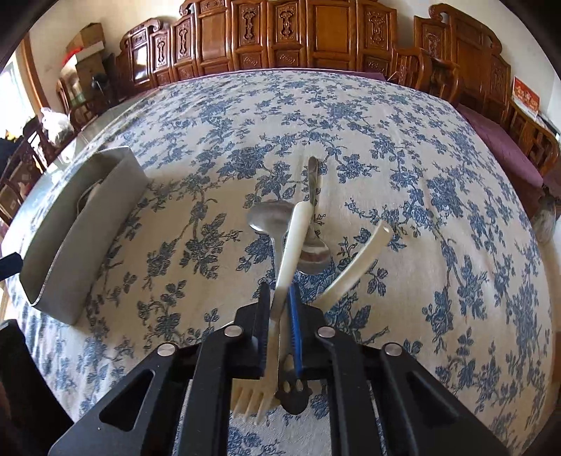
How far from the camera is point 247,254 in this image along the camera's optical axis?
16.4 centimetres

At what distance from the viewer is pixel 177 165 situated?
243mm

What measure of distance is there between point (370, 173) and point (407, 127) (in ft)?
0.54

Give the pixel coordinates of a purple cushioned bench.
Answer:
[498, 140]

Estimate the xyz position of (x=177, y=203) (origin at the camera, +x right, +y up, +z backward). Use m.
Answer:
(-0.104, 0.034, -0.203)

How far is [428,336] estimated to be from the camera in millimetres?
114

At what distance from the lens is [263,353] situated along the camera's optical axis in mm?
70

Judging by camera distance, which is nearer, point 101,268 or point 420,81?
point 101,268

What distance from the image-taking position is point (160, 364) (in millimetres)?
55

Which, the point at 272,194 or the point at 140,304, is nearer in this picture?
the point at 140,304

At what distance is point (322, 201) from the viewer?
7.39 inches

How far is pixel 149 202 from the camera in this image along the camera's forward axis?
0.21 meters

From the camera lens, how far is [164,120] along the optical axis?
1.159ft

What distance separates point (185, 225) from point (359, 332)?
6.59 inches

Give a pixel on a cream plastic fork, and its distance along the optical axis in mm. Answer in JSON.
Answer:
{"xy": [285, 280], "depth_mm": 122}

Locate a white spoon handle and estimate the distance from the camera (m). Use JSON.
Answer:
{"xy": [358, 262], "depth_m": 0.128}

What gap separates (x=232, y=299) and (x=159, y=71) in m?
1.77

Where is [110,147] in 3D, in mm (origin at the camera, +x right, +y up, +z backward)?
(-371, 196, -336)

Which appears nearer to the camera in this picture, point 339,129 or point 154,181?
point 154,181

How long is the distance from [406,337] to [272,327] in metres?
0.09
